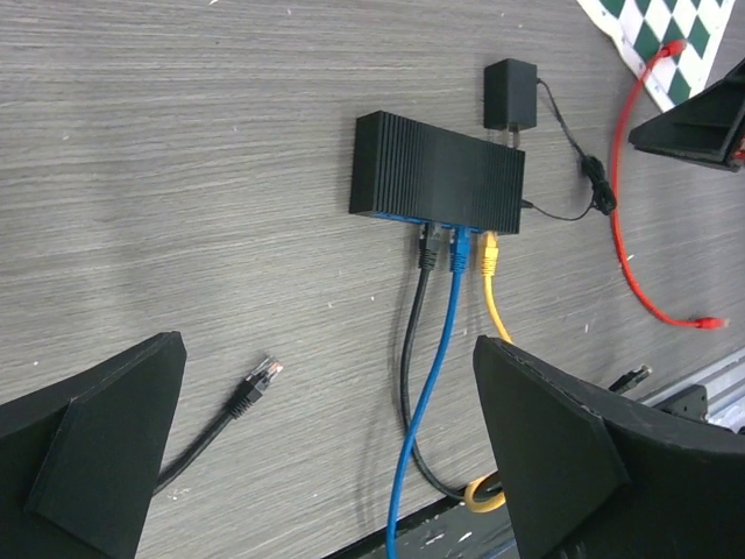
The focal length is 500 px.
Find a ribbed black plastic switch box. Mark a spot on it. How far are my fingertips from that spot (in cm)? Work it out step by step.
Where the fingertips would meet: at (325, 342), depth: about 14.9 cm
Ribbed black plastic switch box: at (433, 175), depth: about 34.6 cm
Forward = object depth - fingertip depth = 34.6 - 14.9 = 19.7 cm
Right of the fingertips: about 7.0 cm
Down from the fingertips: about -9.1 cm
Total distance = sqrt(forward^2 + right^2 + down^2) = sqrt(19.7^2 + 7.0^2 + (-9.1)^2) = 22.8 cm
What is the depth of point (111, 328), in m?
0.275
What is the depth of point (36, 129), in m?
0.252
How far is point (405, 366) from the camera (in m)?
0.362
